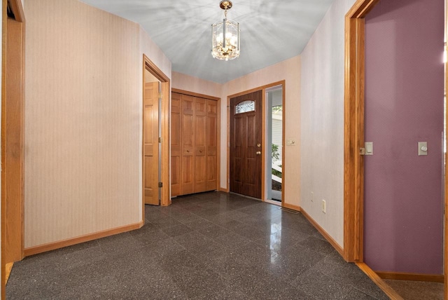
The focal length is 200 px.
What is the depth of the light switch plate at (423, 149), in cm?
171.0
